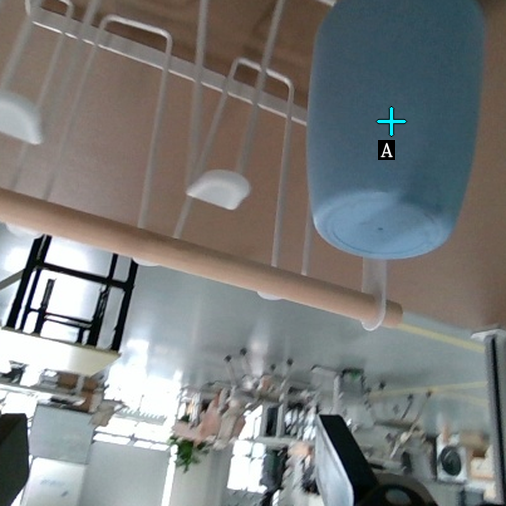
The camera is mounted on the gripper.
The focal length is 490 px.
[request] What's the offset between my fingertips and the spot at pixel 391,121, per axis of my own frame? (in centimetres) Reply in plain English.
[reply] Move 8.0 centimeters right, 10.5 centimeters up and 2.8 centimeters forward.
